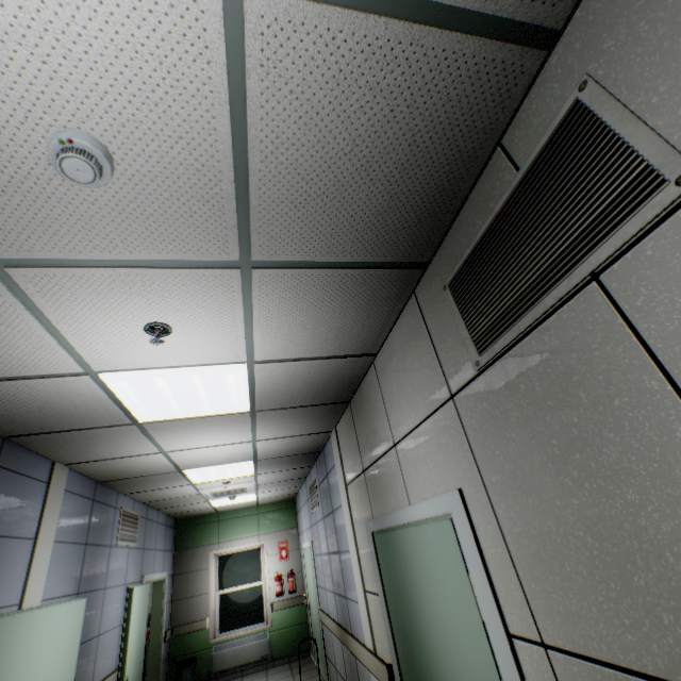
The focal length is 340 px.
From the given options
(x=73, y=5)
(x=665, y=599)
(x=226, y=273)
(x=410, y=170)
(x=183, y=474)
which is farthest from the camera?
(x=183, y=474)

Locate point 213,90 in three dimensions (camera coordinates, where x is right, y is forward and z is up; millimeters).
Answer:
(-383, 1025, 751)

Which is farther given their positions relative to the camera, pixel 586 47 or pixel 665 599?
pixel 586 47

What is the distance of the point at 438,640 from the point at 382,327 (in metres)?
1.93

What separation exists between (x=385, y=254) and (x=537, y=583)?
154 cm

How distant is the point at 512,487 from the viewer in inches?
54.8

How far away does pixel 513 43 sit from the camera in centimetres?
107

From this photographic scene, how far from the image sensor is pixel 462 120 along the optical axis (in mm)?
1241

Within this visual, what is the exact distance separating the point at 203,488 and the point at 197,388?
4.16 metres

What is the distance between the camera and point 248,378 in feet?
8.89

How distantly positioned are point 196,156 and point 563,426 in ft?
5.10

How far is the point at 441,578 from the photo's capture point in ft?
6.42

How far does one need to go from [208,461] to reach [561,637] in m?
4.22

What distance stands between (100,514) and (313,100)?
5510mm

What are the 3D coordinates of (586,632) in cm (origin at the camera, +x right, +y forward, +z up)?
(80, 110, -95)

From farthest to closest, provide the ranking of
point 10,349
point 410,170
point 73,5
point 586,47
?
point 10,349
point 410,170
point 586,47
point 73,5

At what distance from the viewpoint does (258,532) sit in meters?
8.76

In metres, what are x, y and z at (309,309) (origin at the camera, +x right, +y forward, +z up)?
(-0.19, 2.05, 0.19)

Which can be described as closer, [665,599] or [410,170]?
[665,599]

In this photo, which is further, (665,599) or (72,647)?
(72,647)

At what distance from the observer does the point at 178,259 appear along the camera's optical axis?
5.07ft

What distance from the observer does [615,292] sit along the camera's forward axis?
963 mm

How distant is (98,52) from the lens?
0.91m
